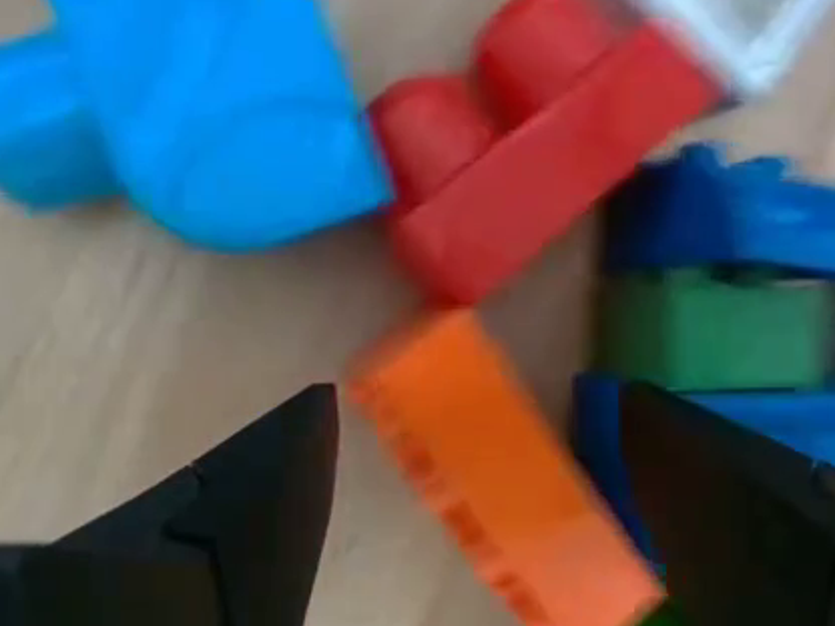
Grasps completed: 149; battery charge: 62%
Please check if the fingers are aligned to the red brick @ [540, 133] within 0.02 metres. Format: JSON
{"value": false}
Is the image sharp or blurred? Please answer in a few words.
It is noticeably blurred.
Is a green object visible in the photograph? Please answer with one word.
Yes
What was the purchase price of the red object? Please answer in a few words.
The photograph cannot show that.
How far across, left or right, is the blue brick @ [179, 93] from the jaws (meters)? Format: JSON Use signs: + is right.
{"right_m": -0.046}
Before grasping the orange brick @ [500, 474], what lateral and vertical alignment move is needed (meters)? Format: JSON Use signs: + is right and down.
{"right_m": 0.004, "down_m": 0.011}
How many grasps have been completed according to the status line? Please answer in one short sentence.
A total of 149 grasps have been completed.
